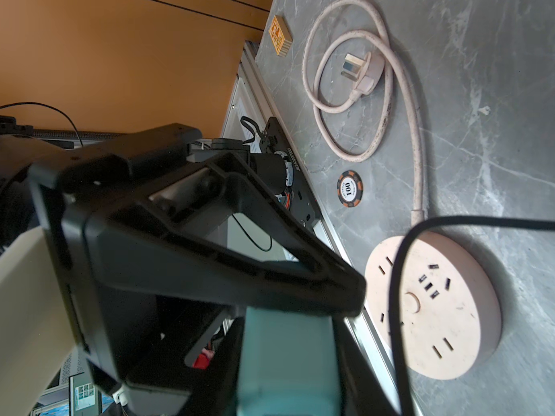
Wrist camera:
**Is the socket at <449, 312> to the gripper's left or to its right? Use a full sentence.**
To reach the socket at <449, 312>, the hand has to go right.

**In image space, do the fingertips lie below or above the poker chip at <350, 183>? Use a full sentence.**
In the picture, the fingertips are below the poker chip at <350, 183>.

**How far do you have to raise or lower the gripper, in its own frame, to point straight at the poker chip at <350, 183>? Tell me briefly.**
Move 5.9 cm down.

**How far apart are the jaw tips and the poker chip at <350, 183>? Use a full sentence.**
The gap from the gripper tips to the poker chip at <350, 183> is around 23.4 cm.

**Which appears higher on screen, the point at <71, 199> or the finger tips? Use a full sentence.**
The point at <71, 199> is higher in the picture.

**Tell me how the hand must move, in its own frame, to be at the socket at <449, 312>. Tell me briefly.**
It's 11.5 cm right, 7.8 cm down and 7.0 cm forward.

